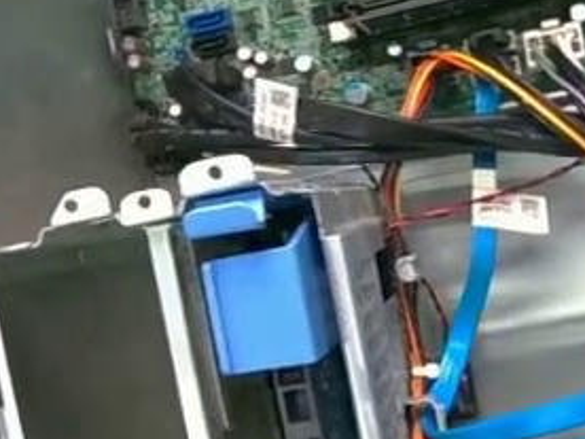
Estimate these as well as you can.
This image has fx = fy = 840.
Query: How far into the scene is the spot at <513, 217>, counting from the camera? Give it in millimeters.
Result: About 264 millimeters.
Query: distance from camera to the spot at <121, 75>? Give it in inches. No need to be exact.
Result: About 13 inches.
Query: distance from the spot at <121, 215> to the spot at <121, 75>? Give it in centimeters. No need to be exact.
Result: About 15 centimeters.
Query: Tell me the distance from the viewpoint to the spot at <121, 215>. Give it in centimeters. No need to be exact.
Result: About 19 centimeters.
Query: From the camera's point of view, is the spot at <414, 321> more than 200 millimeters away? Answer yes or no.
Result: Yes.
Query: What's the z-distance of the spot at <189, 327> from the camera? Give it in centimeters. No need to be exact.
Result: About 19 centimeters.
